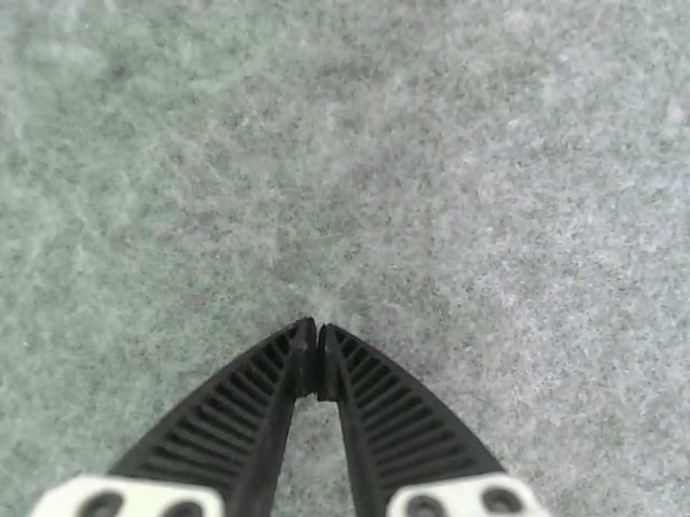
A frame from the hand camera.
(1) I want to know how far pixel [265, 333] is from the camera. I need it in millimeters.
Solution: About 131 millimeters.
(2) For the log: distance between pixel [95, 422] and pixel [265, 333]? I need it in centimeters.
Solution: About 4.7 centimeters.
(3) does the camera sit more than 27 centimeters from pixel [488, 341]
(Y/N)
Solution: N.
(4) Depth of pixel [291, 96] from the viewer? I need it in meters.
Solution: About 0.135 meters.
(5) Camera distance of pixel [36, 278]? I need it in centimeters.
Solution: About 12.3 centimeters.
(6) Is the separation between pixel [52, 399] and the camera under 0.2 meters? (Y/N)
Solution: Y.
